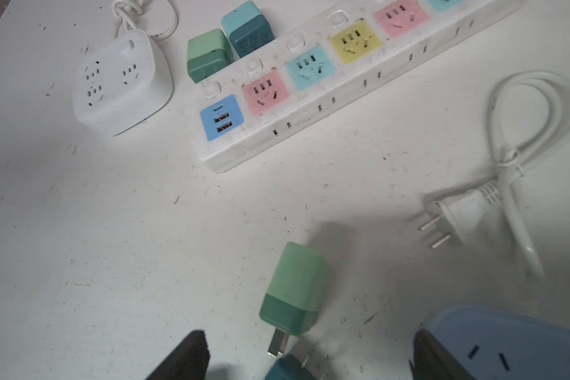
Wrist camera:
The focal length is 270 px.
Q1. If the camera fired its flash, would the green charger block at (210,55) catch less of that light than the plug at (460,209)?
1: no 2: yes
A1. 2

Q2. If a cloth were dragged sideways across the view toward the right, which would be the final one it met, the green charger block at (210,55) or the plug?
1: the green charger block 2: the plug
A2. 2

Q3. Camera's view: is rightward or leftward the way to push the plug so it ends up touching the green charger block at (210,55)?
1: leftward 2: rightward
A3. 1

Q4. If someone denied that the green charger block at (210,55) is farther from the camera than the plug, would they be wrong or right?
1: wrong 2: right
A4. 1

